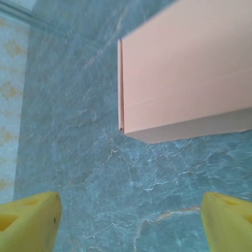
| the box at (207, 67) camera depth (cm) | 13.9 |
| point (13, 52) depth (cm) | 64.7 |
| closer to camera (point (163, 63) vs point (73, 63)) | point (163, 63) |
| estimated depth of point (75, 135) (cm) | 35.5 |
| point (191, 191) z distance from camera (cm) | 18.4 |
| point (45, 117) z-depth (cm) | 46.7 |
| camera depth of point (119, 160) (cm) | 26.3 |
